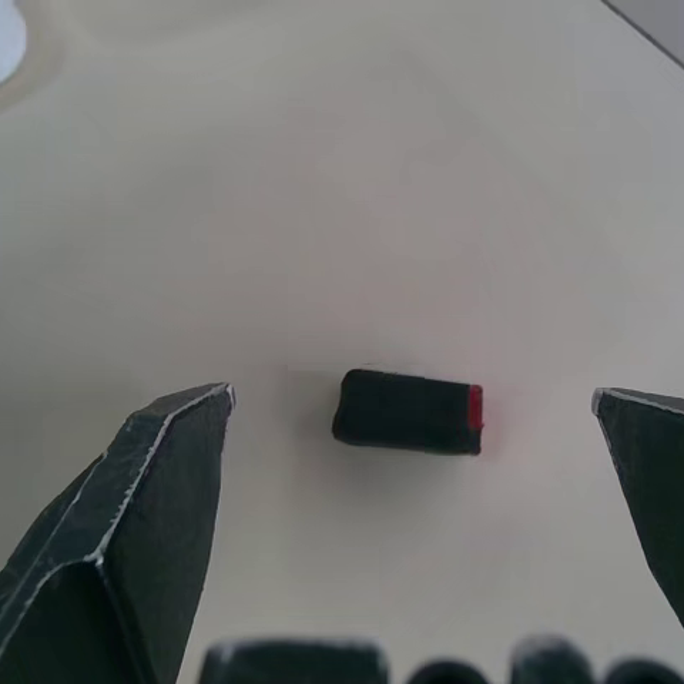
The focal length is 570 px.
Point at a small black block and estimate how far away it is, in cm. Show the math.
Position in the image: (408, 412)
Endpoints: (338, 405), (481, 421)
Size in the image = √((481 − 338)² + (421 − 405)²) = 144 px
Actual size ≈ 3.2 cm
Distance from the camera = focal length × actual size / size in the image = 570 × 3.2 / 144 = 12.7 cm
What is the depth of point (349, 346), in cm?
13.7
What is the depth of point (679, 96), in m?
0.170
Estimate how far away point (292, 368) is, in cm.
13.3
